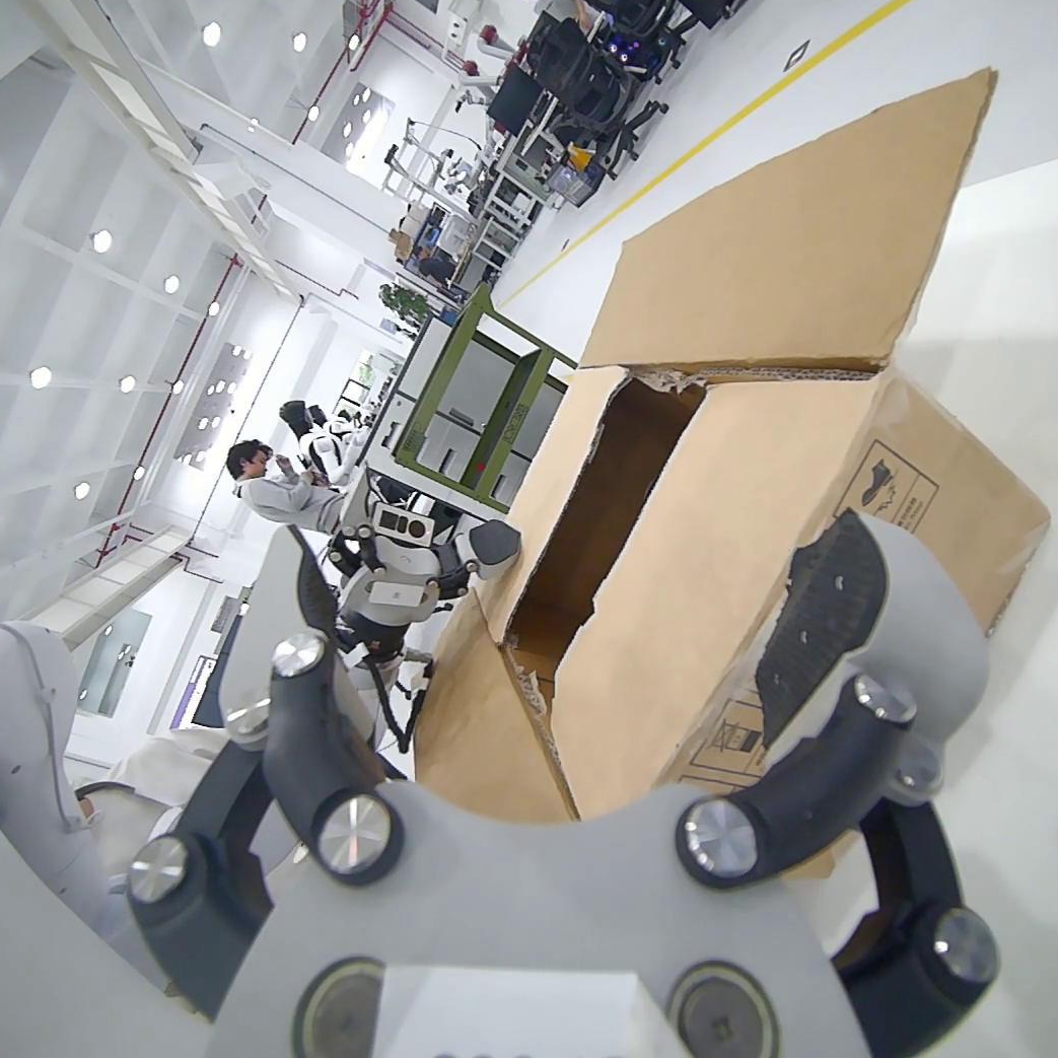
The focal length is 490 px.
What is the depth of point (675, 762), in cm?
19.9
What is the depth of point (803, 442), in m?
0.19
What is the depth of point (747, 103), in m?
2.25
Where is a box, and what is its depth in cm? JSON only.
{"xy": [736, 405], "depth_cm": 24.2}
